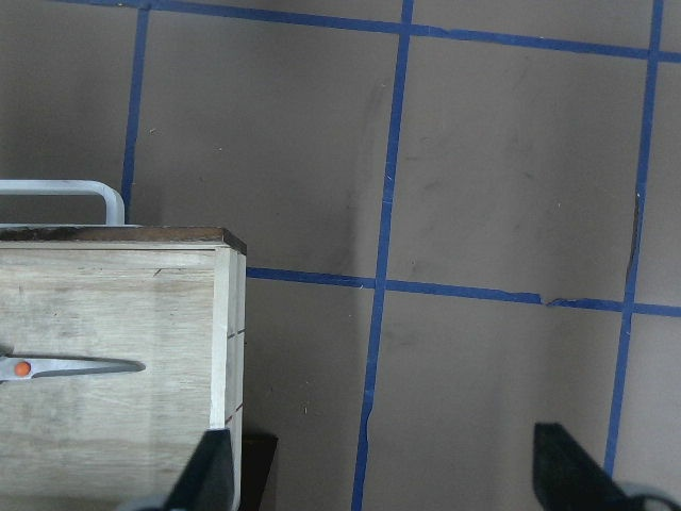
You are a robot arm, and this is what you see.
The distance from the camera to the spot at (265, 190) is forty-six centimetres.
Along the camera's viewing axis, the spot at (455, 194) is forty-seven centimetres out.
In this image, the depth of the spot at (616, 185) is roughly forty-seven centimetres.
